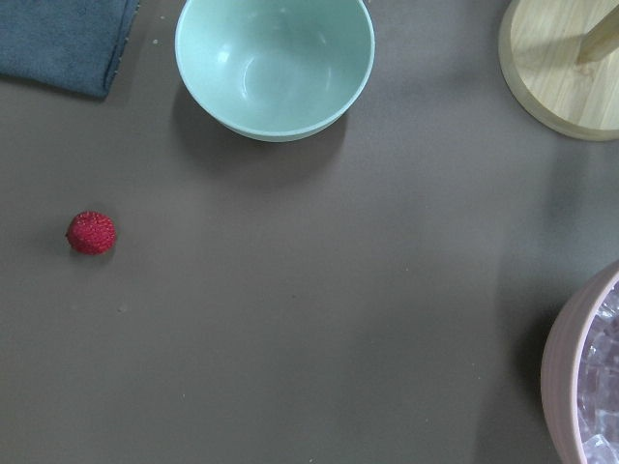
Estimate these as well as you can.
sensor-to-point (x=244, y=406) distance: 0.318m
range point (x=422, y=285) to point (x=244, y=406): 0.156m
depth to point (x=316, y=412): 0.319m
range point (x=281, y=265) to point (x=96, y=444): 0.179m
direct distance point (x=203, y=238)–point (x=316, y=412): 0.151m
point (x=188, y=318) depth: 0.326m
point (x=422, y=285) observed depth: 0.335m
